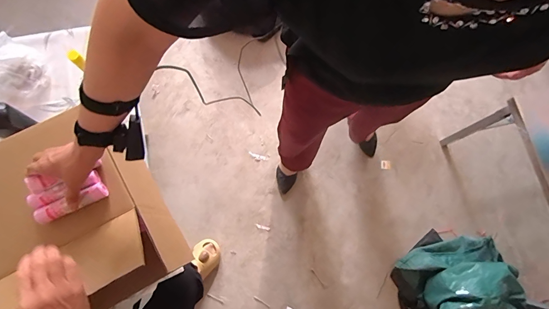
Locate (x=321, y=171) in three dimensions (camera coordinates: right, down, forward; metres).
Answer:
(0.218, 0.081, 1.455)

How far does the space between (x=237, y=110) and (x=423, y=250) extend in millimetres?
1048

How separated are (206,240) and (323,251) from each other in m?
0.508

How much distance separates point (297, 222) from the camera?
139.3 centimetres

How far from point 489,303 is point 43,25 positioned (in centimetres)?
242.1

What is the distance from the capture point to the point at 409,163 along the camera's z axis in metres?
1.503

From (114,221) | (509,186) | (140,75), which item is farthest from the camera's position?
(509,186)

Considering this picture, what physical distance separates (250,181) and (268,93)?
0.454 metres

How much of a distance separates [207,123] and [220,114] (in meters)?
0.072

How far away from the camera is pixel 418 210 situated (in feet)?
4.776

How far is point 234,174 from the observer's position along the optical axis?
147.5cm

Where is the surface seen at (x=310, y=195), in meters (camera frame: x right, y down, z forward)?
(0.167, 0.190, 1.432)

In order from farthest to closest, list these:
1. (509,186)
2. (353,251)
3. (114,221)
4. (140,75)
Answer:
(509,186) → (353,251) → (114,221) → (140,75)

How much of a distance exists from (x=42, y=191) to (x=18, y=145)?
133 mm

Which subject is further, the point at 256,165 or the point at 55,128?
the point at 256,165

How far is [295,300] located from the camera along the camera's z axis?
1322mm

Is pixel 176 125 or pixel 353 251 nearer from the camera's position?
pixel 353 251

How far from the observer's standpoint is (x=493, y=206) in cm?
148.4

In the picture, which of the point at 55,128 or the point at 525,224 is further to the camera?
the point at 525,224

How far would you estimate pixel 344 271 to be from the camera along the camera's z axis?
1344 mm

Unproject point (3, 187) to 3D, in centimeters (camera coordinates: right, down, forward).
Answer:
(-53.2, 6.5, 61.0)

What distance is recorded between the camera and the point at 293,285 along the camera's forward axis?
1.335 meters

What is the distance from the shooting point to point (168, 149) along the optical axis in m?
1.480
